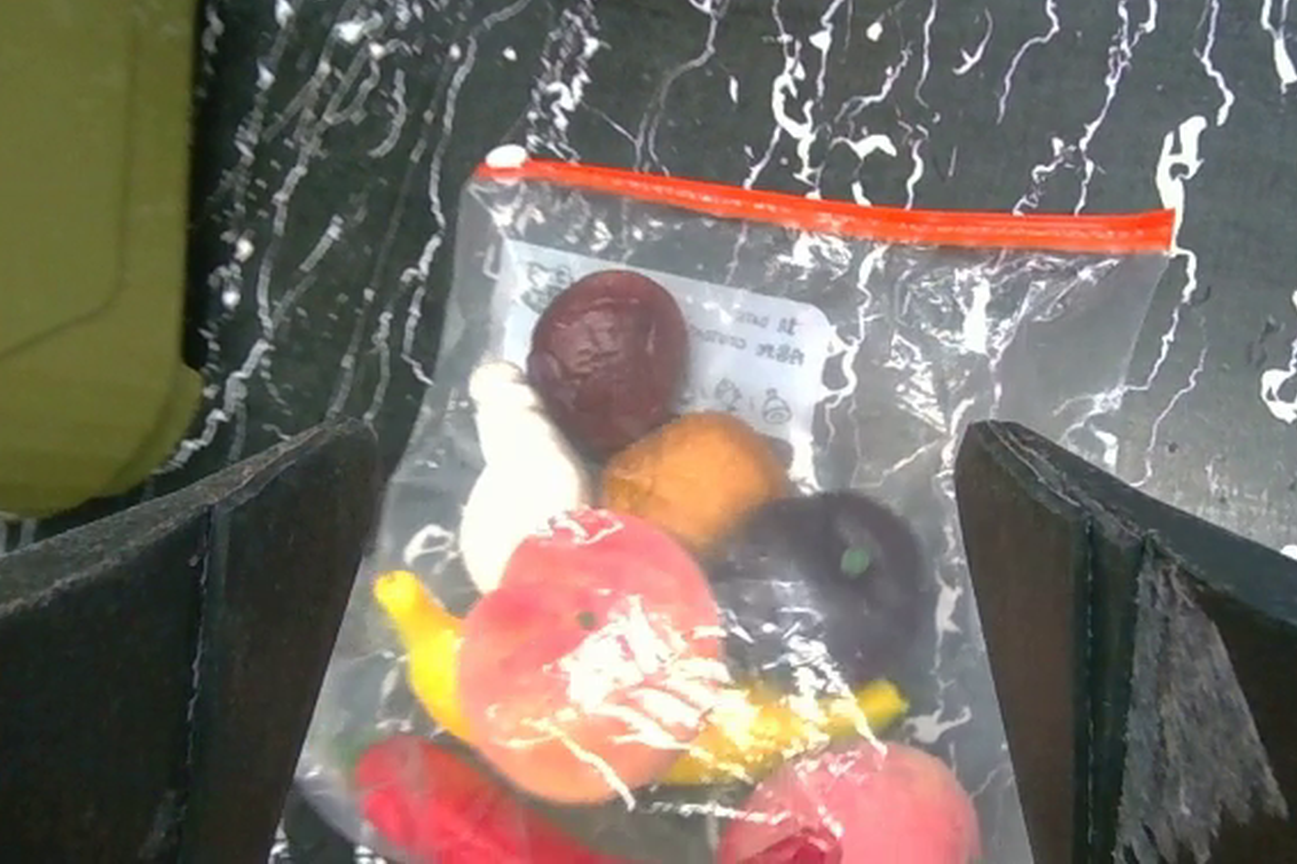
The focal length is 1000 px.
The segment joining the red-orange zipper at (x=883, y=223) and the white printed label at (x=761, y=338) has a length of 62 millimetres.
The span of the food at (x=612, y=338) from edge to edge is 58 millimetres.
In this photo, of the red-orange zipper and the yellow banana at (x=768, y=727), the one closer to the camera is the yellow banana.
